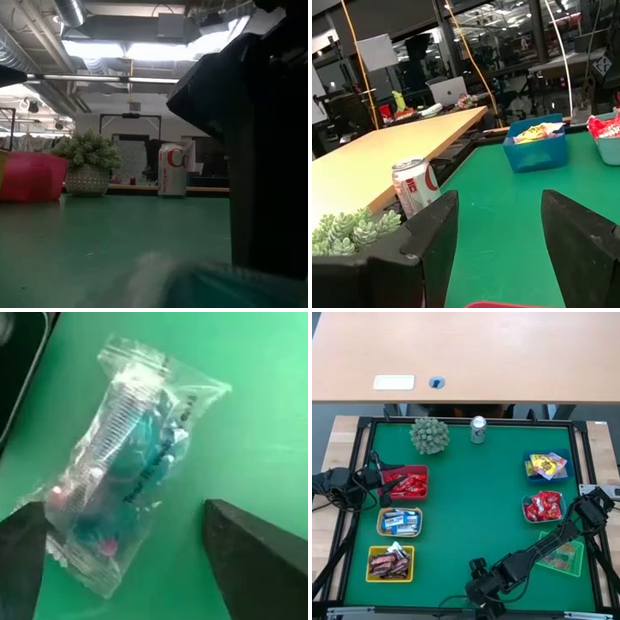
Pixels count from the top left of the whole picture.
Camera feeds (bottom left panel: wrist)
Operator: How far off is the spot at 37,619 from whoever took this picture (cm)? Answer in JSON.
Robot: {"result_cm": 10.2}
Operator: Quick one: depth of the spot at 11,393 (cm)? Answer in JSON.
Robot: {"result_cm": 9.0}
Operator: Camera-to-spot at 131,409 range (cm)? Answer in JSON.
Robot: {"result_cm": 9.7}
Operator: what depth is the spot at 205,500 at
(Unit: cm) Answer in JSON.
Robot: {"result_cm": 10.4}
